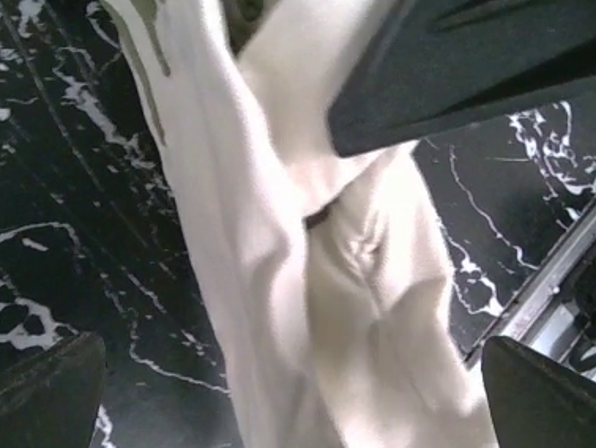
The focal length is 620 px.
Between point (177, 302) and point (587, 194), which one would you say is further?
point (587, 194)

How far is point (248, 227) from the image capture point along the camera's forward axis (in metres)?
0.161

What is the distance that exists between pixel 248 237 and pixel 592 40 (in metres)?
0.091

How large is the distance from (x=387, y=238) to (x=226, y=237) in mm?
44

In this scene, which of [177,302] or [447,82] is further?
[177,302]

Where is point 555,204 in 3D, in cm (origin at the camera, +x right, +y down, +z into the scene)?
(15.9, -1.2, 38.4)

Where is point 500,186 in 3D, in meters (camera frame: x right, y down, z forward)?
(0.121, -0.022, 0.374)

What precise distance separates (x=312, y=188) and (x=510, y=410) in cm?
7.3

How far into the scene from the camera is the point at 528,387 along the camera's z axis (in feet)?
0.389

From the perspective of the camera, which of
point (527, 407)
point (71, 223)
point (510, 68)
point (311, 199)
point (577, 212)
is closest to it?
point (527, 407)

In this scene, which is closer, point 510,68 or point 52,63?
point 510,68

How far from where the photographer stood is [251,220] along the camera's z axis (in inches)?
6.30

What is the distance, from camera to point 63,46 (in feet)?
1.023

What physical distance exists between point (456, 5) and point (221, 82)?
0.061 meters

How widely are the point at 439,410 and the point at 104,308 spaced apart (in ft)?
0.599

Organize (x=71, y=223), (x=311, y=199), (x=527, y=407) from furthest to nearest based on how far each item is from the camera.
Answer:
1. (x=71, y=223)
2. (x=311, y=199)
3. (x=527, y=407)

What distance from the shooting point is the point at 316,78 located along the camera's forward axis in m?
0.159

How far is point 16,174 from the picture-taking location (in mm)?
293

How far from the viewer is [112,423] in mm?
284

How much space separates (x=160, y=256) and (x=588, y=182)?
10.68 inches

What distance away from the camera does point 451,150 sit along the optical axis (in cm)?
36.8

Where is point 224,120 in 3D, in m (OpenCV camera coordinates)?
(-0.019, -0.027, 0.165)

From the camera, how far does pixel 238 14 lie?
19.8 cm
